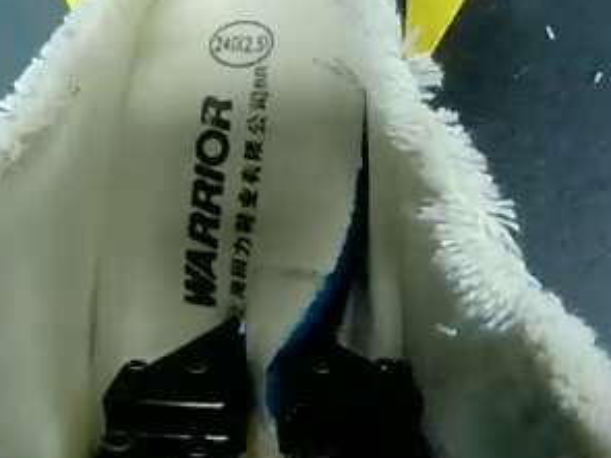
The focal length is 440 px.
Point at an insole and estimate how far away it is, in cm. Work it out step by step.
Location: (239, 125)
Edges: (100, 255), (320, 286)
Apparent span = √((320 - 100)² + (286 - 255)²) = 222 px
Physical span ≈ 5.3 cm
Distance from the camera = focal length · physical span / apparent span = 440 · 5.3 / 222 = 10.5 cm
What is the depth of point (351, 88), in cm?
10.1
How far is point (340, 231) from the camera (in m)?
0.10
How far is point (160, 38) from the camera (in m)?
0.11
